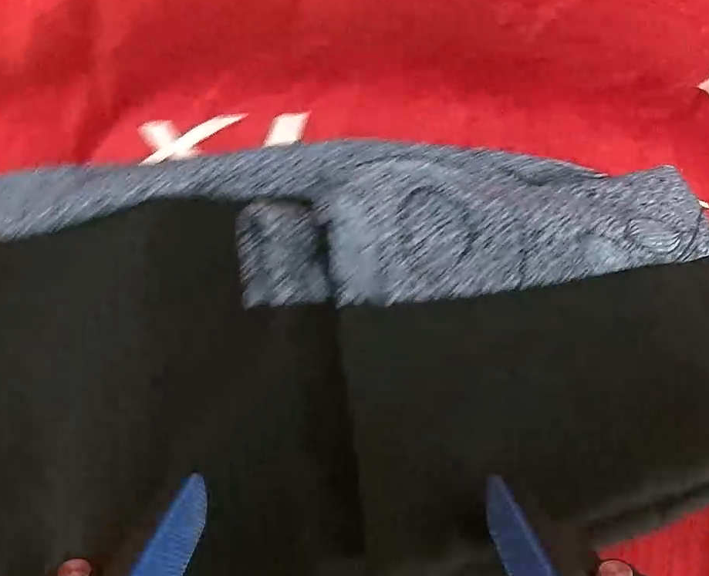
Question: Is the spot at [323, 160] nearer to the camera than the spot at [535, 333], or the other way round?
Answer: the spot at [535, 333]

Question: which of the spot at [610, 444] and the spot at [72, 207] does the camera see from farther away
Answer: the spot at [72, 207]

Question: Estimate the camera's range to the spot at [526, 184]. I need it in centimetres.
Answer: 19.7cm

Question: I need to know if the spot at [656, 297] is closer than 7cm to the camera. (Y/N)
Answer: N

